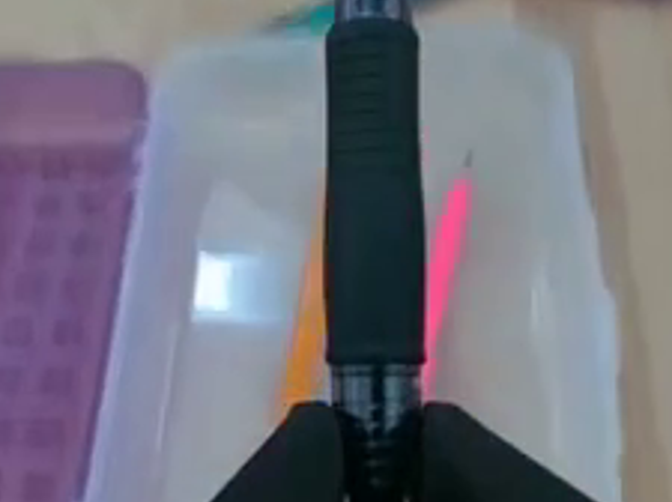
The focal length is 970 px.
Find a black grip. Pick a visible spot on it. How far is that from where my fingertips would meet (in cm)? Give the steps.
Where the fingertips would meet: pixel (384, 454), depth ≈ 11.0 cm
Black grip: pixel (377, 198), depth ≈ 10.2 cm
Ahead = object depth − fingertip depth = 10.2 − 11.0 = -0.8 cm
Right of the fingertips ≈ -0.1 cm
Down from the fingertips ≈ -2.8 cm
Total distance = √(ahead² + right² + down²) = √((-0.8)² + (-0.1)² + (-2.8)²) = 2.9 cm
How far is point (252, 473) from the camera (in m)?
0.09
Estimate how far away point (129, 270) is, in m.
0.28
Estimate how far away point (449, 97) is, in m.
0.33
